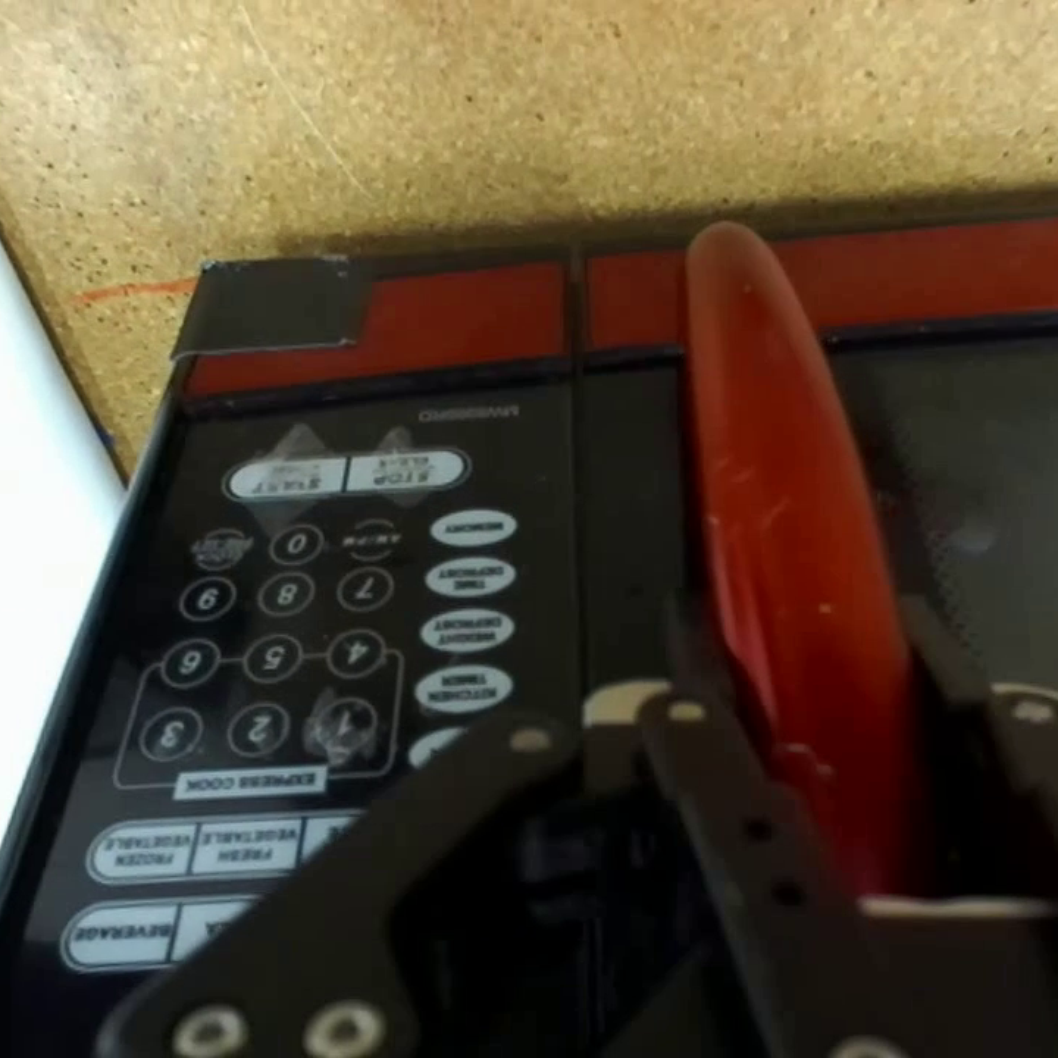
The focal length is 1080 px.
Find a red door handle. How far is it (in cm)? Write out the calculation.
Position in the image: (791, 545)
Opposite edges: (708, 581), (885, 542)
Size in pixels = sqrt((885 - 708)^2 + (581 - 542)^2) = 181 px
Actual size: about 2.7 cm
Distance = focal length * actual size / size in pixels = 1080 * 2.7 / 181 = 16.1 cm
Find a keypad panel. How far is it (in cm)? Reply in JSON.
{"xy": [299, 617], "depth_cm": 20.6}
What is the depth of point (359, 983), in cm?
8.5
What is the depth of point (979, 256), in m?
0.266
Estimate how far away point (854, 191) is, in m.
0.302
